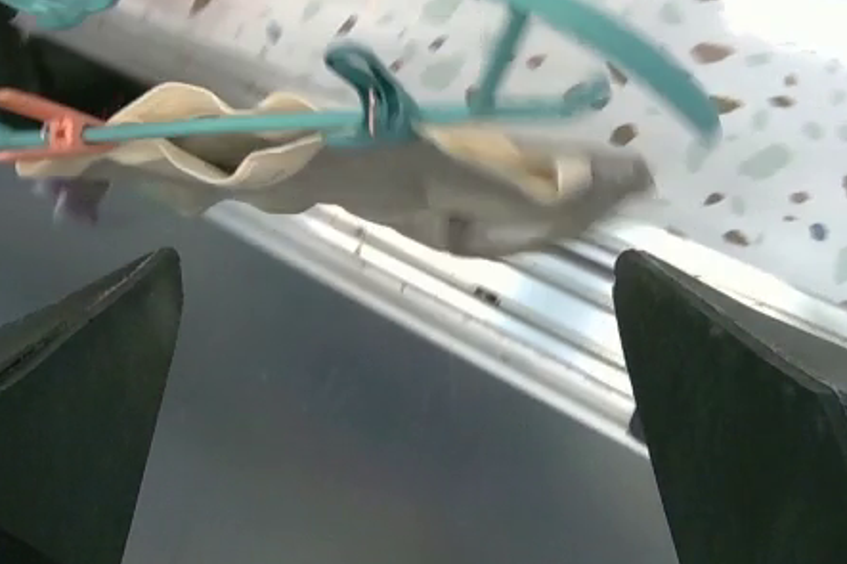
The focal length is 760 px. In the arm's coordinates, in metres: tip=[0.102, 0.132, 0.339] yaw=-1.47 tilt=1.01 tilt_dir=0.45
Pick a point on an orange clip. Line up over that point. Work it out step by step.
Orange clip: pixel (64, 121)
Where the gripper would land: (672, 229)
Gap right in the picture ~ -0.215 m
Gap up in the picture ~ 0.050 m
Picture right, in the arm's axes = (cos(yaw), sin(yaw)) = (cos(-1.47), sin(-1.47)) = (0.101, -0.995)
Picture up, in the arm's axes = (-sin(yaw), cos(yaw)) = (0.995, 0.101)
Move = gap right * picture right + gap up * picture up = -0.215 * (0.101, -0.995) + 0.050 * (0.995, 0.101) = (0.028, 0.219) m
Target = tip + move = (0.102, 0.132) + (0.028, 0.219) = (0.130, 0.351) m
Length of the move = sqrt(0.028**2 + 0.219**2) = 0.221 m
Lined up before the move (within 0.02 m)? 0.221 >= 0.02, so no
